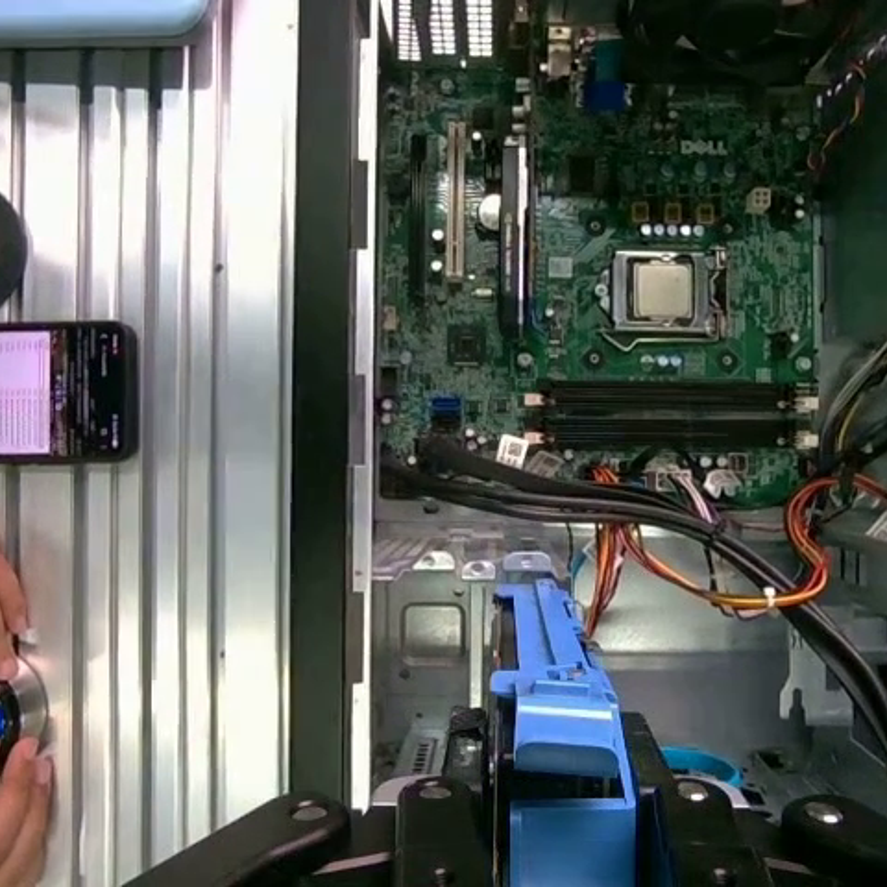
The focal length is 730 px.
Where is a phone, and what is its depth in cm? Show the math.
Pixel: (8, 392)
Endpoints: (26, 324), (26, 462)
Size in pixels = 462 − 324 = 138 px
True size ≈ 7.8 cm
Distance = focal length × true size ÷ size in pixels = 730 × 7.8 ÷ 138 = 41.3 cm
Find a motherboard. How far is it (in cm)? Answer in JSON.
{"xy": [599, 244], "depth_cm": 40.9}
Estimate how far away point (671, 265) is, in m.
0.405
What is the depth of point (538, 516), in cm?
33.6
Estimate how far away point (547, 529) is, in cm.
36.9
